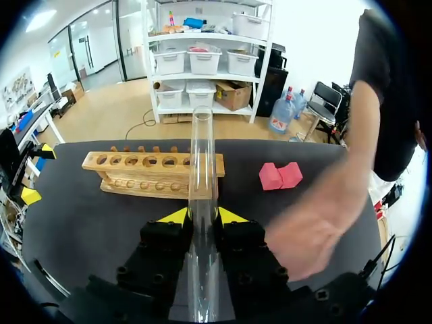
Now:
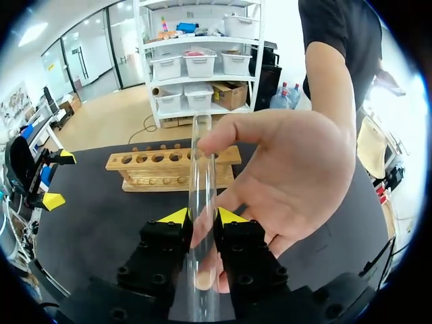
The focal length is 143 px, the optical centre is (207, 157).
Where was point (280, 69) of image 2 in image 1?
[286, 73]
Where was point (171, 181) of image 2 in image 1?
[149, 186]
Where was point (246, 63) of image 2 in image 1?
[251, 64]
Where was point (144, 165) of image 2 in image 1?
[117, 167]
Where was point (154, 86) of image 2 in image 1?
[156, 80]
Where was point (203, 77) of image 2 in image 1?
[206, 75]
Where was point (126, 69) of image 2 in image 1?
[132, 62]
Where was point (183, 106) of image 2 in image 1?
[184, 103]
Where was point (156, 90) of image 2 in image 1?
[158, 84]
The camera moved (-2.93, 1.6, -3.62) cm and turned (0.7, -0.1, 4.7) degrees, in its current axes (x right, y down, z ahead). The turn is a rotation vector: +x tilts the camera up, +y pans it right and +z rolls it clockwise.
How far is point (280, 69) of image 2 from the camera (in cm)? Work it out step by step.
In image 1: (286, 73)
Lens distortion: too large to triangulate
Estimated depth ≈ 130.2 cm
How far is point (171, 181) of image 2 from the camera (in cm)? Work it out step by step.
In image 1: (149, 186)
Lens distortion: too large to triangulate
Estimated depth ≈ 27.7 cm
